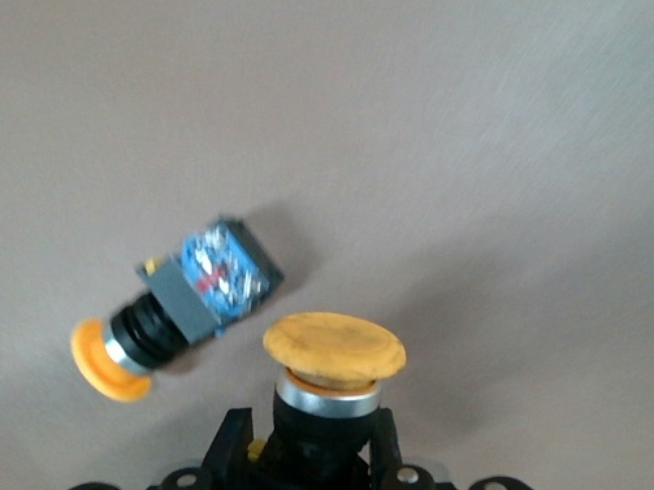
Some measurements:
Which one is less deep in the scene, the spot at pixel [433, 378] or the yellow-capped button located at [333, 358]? yellow-capped button located at [333, 358]
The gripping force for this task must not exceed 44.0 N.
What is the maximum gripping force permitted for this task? The maximum permitted gripping force is 44.0 N.
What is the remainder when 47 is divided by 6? The remainder is 5.
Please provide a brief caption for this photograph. Two yellow-capped push buttons and a gripper
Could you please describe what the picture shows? The picture shows a black gripper at the lower edge with a yellow-capped push button at its jaws, and a similar button with a grey and blue body on a plain, light-coloured surface.
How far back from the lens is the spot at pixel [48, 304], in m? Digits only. 0.232
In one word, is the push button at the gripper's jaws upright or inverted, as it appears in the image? Upright
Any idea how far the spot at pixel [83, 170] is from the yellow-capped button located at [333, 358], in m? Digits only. 0.158
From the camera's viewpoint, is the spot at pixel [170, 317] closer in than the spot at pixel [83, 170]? Yes
